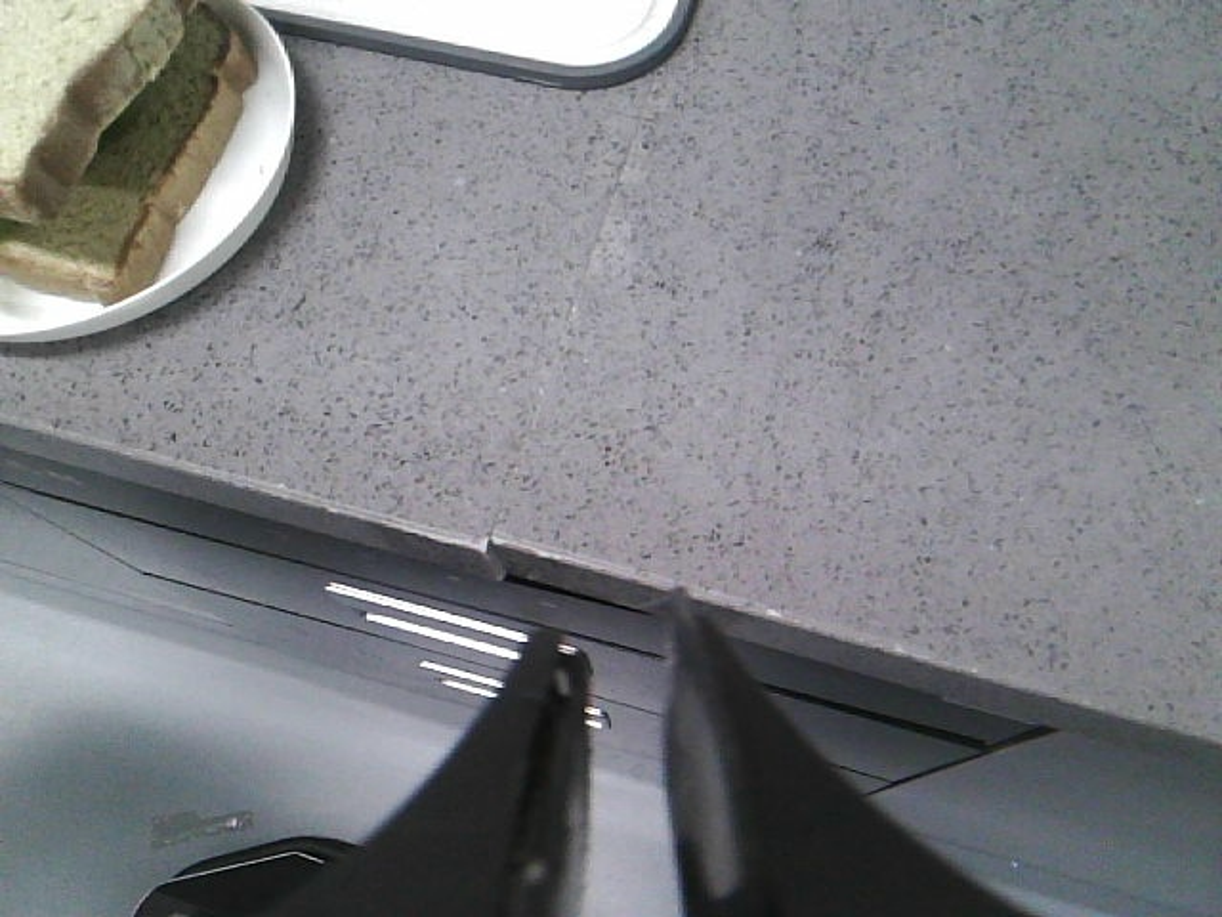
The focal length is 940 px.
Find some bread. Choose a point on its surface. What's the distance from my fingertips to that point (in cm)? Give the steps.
Where the fingertips would meet: at (629, 694), depth ≈ 11.7 cm
Bread: at (104, 249), depth ≈ 34.3 cm
Forward = object depth − fingertip depth = 34.3 − 11.7 = 22.6 cm
Right of the fingertips ≈ -18.4 cm
Down from the fingertips ≈ -10.0 cm
Distance = √(forward² + right² + down²) = √(22.6² + (-18.4)² + (-10.0)²) = 30.8 cm
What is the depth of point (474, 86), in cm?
39.8
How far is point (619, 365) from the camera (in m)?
0.338
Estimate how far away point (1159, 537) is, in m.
0.301
